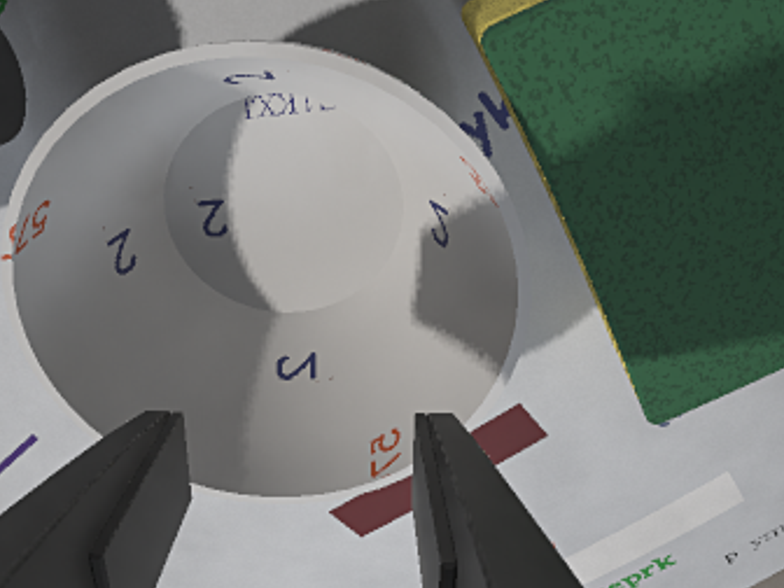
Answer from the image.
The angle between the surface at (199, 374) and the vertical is 25°.
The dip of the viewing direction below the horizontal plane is 59°.
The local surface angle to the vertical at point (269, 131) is 90°.
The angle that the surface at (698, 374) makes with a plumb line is 90°.
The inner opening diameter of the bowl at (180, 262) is 94 millimetres.
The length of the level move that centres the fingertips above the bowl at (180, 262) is 16 millimetres.
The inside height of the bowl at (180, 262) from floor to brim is 46 millimetres.
